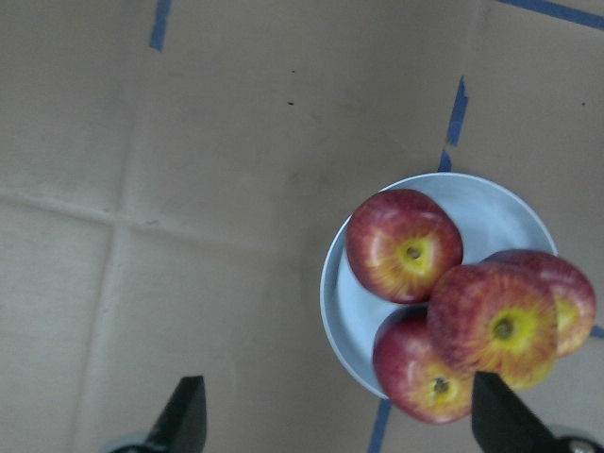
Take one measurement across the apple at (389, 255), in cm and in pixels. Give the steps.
Physical span ~ 7.1 cm
Edge pixels: (362, 285), (437, 204)
Span in the image = sqrt((437 - 362)**2 + (285 - 204)**2) = 110 px
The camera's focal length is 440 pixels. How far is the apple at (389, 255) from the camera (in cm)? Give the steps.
Depth = focal length * physical span / span in the image = 440 * 7.1 / 110 = 28.4 cm
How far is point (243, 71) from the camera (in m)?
0.330
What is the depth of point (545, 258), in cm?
29.0
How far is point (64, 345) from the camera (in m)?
0.345
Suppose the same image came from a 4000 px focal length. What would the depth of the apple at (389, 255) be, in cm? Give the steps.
Depth = focal length * physical span / span in the image = 4000 * 7.1 / 110 = 258.2 cm
